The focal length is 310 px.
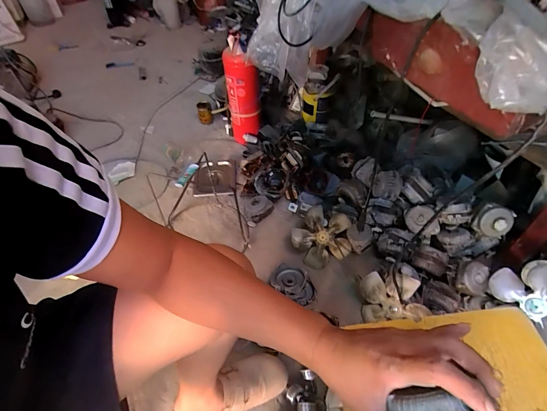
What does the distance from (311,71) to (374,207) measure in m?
0.705

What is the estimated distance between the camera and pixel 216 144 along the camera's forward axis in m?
1.328

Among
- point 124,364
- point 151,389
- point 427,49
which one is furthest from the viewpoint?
point 151,389

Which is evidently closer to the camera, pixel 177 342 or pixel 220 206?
pixel 177 342

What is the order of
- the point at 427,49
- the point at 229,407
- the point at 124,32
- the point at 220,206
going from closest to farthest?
the point at 427,49, the point at 229,407, the point at 220,206, the point at 124,32

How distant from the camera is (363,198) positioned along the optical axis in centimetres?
96.9

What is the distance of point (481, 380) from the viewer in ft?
0.808

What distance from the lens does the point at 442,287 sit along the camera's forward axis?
0.782 metres

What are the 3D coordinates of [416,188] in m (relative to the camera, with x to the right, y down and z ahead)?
(0.406, -0.048, 0.875)

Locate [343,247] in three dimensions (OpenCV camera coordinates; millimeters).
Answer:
(210, 126, 932)

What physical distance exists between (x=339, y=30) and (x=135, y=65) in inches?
60.17

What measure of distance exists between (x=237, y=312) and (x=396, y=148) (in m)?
1.013

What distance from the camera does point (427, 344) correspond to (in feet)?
0.865

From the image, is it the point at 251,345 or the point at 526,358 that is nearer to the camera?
the point at 526,358

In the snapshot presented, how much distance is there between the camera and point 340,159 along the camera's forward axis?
1.089 m

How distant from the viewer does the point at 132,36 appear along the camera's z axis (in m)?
2.077

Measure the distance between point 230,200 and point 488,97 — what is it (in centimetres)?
86.3

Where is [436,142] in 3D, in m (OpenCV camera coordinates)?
(0.579, -0.224, 1.100)

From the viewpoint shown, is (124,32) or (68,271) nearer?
(68,271)

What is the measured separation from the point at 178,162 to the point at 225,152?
0.200m

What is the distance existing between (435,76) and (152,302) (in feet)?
1.770

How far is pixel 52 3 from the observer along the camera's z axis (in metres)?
2.124

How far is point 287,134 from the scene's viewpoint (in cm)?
127.0
